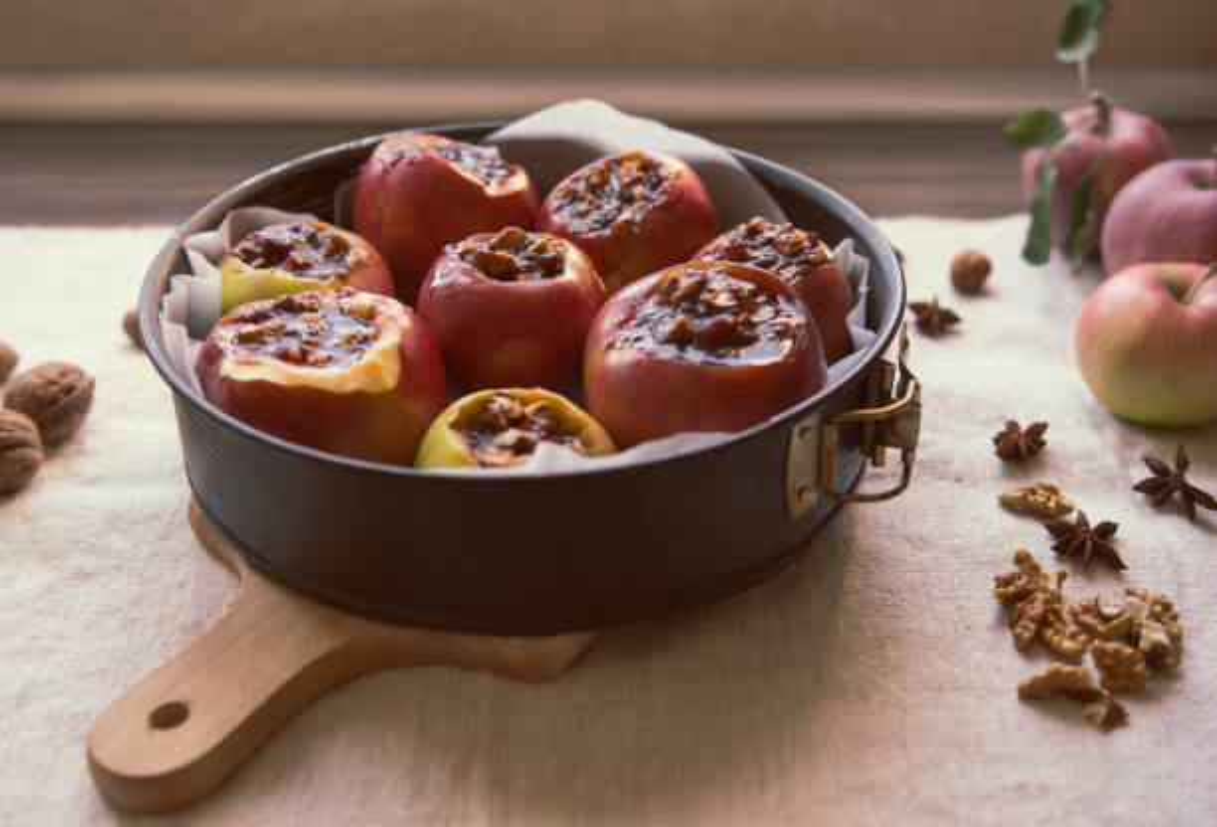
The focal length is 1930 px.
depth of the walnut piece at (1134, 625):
585 millimetres
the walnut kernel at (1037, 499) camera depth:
640 millimetres
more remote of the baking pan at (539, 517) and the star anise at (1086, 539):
The star anise
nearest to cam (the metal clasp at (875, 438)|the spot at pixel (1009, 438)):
The metal clasp at (875, 438)
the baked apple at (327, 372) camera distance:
563 millimetres
